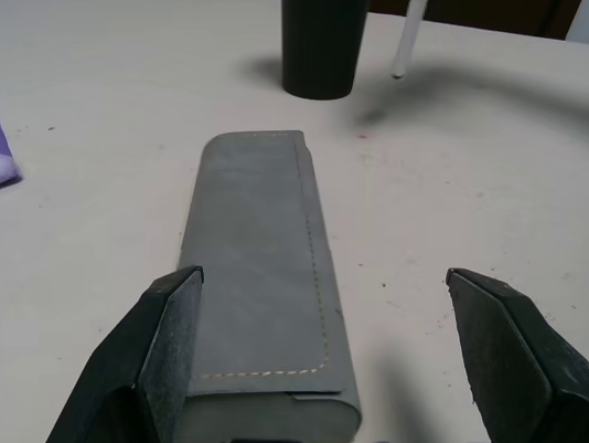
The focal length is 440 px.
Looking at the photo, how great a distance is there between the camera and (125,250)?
0.19m

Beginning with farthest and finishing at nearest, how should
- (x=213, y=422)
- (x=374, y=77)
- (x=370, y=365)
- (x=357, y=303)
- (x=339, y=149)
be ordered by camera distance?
(x=374, y=77)
(x=339, y=149)
(x=357, y=303)
(x=370, y=365)
(x=213, y=422)

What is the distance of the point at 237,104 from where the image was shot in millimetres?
333

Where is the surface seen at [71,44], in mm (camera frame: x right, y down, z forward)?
(-227, -180, 435)

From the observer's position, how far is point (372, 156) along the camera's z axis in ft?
0.91

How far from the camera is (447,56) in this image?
47.2 cm

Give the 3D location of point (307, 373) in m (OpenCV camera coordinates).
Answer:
(0.003, 0.042, 0.117)

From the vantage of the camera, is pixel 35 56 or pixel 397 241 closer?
pixel 397 241

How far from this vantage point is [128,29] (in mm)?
494

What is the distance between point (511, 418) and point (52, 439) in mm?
82

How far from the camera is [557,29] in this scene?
5.456 feet

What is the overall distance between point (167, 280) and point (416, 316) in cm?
10.3

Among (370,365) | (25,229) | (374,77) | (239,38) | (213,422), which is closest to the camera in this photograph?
(213,422)

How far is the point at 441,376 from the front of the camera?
147mm

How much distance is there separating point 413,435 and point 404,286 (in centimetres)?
6.6

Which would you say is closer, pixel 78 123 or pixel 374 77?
pixel 78 123

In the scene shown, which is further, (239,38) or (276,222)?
(239,38)

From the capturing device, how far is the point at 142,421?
77 millimetres

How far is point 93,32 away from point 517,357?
1.745 feet

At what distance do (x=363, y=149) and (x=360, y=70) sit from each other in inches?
6.51

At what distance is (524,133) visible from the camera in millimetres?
319

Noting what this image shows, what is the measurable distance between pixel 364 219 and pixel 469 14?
187.1cm

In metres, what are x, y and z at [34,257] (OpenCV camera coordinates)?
(-0.112, 0.016, 0.182)
